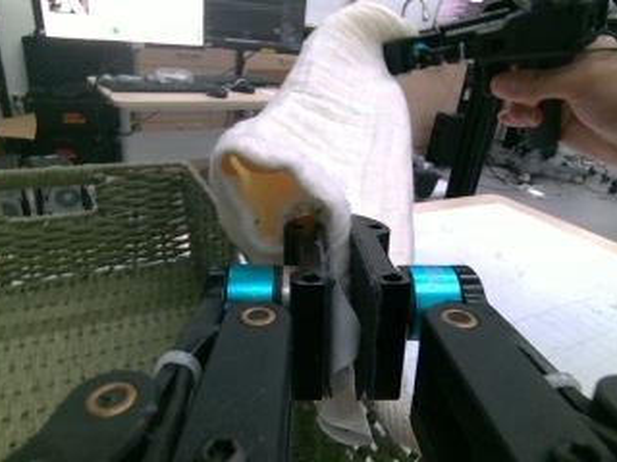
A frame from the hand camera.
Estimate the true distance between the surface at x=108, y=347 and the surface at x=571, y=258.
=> roughly 23.2 inches
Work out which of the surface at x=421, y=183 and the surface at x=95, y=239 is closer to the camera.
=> Closer: the surface at x=95, y=239
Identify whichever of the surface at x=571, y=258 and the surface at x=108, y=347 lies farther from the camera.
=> The surface at x=571, y=258 is further away.
